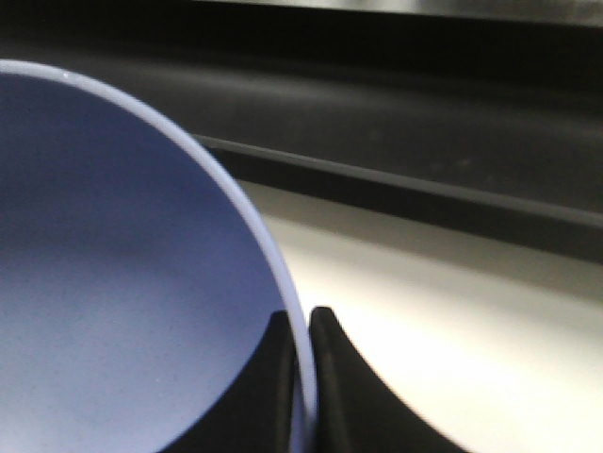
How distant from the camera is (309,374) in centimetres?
9.1

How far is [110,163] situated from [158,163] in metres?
0.015

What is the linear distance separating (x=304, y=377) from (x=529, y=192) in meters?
0.250

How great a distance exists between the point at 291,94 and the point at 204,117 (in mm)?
71

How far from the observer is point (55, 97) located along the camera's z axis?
4.46 inches

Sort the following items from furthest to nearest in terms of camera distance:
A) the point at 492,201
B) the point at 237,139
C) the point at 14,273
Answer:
the point at 237,139 > the point at 492,201 > the point at 14,273

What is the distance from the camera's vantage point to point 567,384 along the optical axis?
32.0cm

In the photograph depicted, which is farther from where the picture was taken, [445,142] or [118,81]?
[118,81]

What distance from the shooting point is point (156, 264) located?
143mm

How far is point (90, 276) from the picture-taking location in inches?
5.71

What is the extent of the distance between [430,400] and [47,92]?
0.327 metres

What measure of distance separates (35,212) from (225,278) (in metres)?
0.061

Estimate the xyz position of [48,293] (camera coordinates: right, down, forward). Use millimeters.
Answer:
(-80, 24, 145)

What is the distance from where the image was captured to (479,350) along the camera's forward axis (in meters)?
0.338

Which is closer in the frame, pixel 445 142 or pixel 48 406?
pixel 48 406

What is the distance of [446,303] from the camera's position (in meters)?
0.346

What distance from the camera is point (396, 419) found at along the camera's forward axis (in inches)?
2.69

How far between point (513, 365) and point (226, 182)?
304 mm

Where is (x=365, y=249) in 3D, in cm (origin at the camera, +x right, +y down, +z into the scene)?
(4.8, 2.6, 36.6)

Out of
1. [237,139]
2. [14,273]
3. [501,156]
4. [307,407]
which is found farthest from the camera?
[237,139]

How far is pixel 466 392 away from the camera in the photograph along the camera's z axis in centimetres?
33.9

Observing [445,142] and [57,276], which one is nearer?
[57,276]

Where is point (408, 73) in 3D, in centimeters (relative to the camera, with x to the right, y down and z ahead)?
(7.5, -10.4, 33.7)
